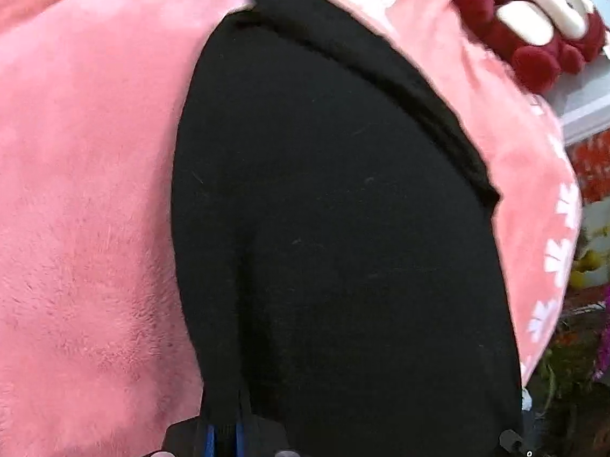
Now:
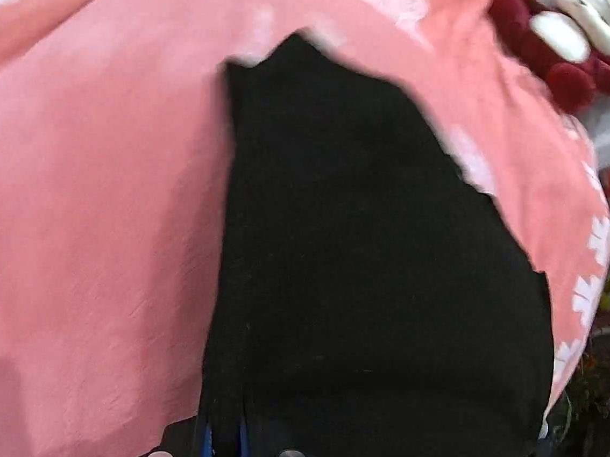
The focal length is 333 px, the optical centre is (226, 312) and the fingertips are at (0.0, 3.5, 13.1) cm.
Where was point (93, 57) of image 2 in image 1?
[99, 16]
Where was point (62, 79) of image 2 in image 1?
[72, 32]
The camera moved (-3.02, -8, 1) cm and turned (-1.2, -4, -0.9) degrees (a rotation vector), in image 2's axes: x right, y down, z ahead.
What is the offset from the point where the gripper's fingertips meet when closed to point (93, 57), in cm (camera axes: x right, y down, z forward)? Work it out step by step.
In image 1: (99, 16)
Lens distortion: too large to triangulate
Depth ≈ 16.5 cm
Right of the camera ≈ -9.2 cm
Down from the camera ≈ -17.7 cm
Offset = (right, down, depth) − fingertips = (-9.2, -17.7, 16.5) − (0.0, 3.5, 13.1) = (-9.2, -21.2, 3.4) cm
Would the fingertips close on that exact spot? no
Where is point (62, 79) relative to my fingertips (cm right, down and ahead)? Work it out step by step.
In image 1: (72, 32)
Lens distortion: too large to triangulate
Depth ≈ 15.6 cm
Right of the camera ≈ -10.7 cm
Down from the camera ≈ -15.1 cm
Offset = (right, down, depth) − fingertips = (-10.7, -15.1, 15.6) − (0.0, 3.5, 13.1) = (-10.7, -18.6, 2.5) cm
Would the fingertips close on that exact spot? no
